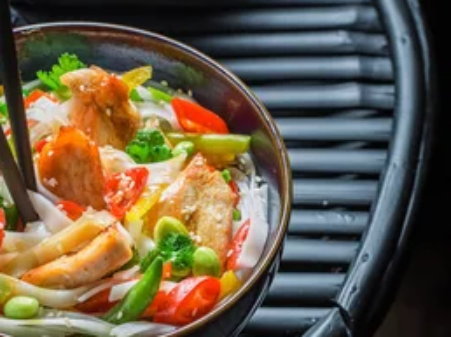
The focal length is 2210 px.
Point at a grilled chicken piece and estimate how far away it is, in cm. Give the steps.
Pixel: (84, 262)
Endpoints: (30, 283), (130, 245)
Size in pixels = sqrt((130 - 30)^2 + (283 - 245)^2) = 107 px
Actual size: about 3.7 cm
Depth = focal length * actual size / size in pixels = 2210 * 3.7 / 107 = 76.4 cm
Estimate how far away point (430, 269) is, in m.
1.297
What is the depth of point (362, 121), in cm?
93.5
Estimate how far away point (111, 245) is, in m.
0.758
